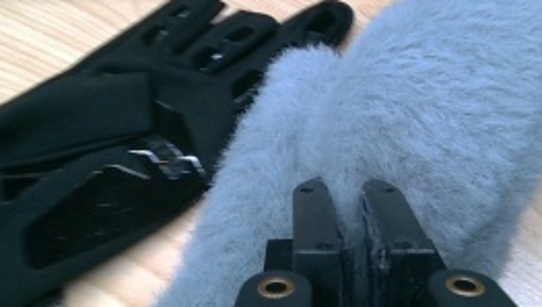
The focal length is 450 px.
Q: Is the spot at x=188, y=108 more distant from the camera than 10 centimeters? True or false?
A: true
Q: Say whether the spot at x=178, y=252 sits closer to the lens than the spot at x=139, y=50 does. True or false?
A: true
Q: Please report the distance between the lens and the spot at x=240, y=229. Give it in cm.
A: 11.6
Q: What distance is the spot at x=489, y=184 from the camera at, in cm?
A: 9.4
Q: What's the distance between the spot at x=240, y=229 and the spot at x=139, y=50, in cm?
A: 12.6
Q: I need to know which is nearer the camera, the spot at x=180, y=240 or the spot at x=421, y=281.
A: spot at x=421, y=281
